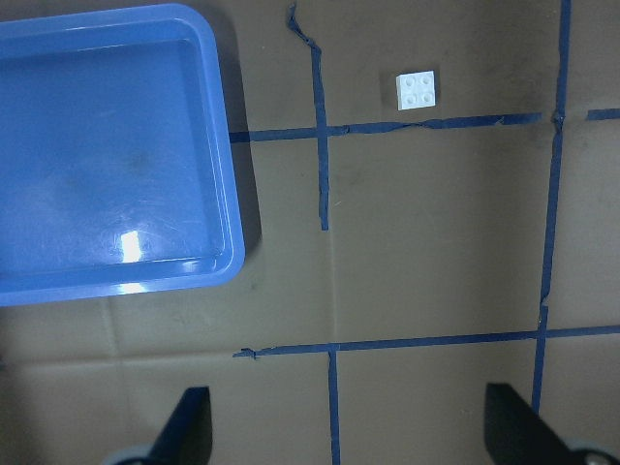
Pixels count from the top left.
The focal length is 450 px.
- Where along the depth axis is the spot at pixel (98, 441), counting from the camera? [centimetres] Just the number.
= 53.8
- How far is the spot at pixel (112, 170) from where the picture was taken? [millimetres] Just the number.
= 453
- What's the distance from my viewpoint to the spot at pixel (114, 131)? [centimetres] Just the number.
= 44.3
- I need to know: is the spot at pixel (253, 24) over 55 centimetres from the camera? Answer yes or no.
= no
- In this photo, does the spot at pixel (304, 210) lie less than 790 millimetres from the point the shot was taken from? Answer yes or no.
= yes
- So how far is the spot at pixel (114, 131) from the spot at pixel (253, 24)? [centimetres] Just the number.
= 17.1
